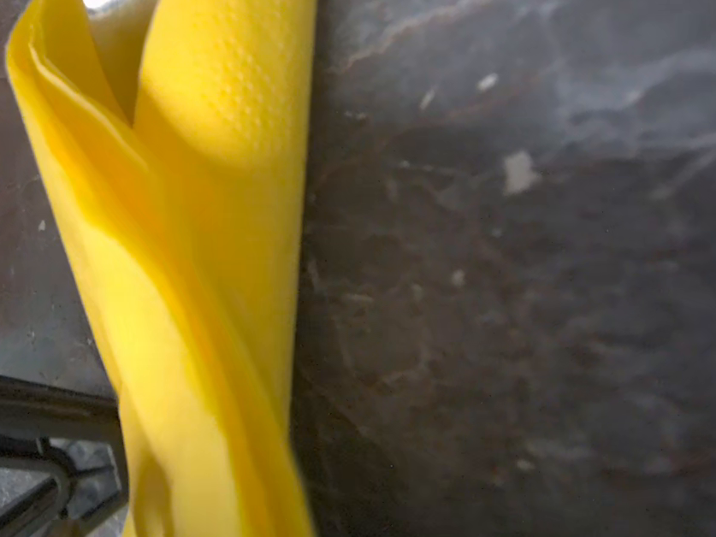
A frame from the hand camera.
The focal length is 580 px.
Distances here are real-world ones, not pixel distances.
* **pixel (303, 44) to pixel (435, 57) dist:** 1.9 cm
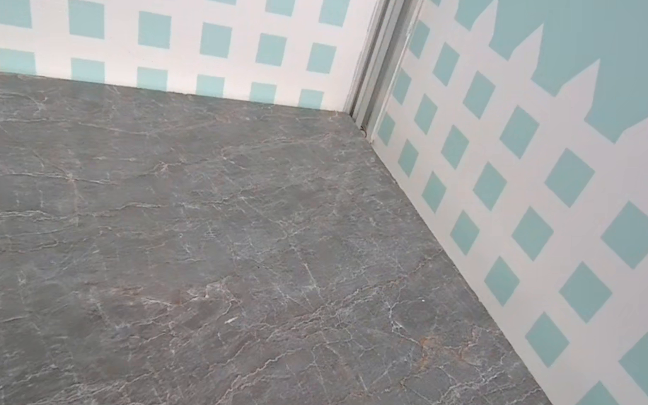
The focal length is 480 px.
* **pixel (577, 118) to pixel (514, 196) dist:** 7.4 cm
